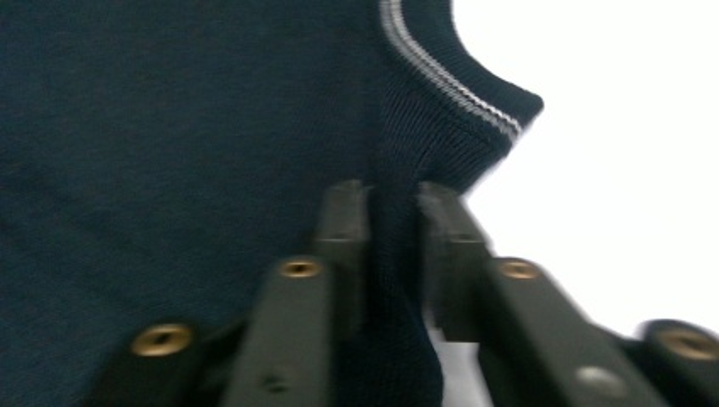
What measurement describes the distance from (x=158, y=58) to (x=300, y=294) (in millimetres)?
147

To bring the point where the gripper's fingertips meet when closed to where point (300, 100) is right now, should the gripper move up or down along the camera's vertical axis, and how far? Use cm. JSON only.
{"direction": "up", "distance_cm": 4.6}

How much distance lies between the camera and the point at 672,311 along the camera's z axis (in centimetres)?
10.3

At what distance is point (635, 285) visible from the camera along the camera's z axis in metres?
0.114

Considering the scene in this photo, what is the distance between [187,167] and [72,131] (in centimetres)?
5.4

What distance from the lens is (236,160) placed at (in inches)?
5.08

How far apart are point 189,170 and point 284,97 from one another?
0.046 meters

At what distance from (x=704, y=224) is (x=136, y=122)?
0.676 ft

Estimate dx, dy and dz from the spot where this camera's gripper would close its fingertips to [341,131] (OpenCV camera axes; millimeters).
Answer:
(-15, -32, 18)

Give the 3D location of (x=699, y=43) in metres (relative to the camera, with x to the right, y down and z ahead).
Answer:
(0.152, -0.072, 0.164)

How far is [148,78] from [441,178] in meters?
0.130

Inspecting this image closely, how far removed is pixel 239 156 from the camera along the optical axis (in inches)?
5.11

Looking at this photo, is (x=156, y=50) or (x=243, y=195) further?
(x=156, y=50)

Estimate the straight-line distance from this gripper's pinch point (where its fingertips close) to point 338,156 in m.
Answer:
0.030

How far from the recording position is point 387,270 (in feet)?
0.302

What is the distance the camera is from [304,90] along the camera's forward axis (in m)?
0.146

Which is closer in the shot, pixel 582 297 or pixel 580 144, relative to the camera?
pixel 582 297

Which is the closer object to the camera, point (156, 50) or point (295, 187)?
point (295, 187)

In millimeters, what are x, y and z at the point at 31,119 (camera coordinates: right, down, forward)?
(-130, -33, 146)

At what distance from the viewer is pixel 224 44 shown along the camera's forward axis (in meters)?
0.163

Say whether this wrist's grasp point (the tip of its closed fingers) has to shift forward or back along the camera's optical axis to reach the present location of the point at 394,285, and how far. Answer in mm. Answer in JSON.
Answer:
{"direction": "back", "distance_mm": 22}

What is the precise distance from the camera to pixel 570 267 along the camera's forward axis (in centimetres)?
11.7

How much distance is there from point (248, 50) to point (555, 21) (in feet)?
0.472

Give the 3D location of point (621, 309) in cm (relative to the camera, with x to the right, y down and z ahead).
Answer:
(7.6, 3.1, 10.6)

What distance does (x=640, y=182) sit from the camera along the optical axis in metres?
0.132
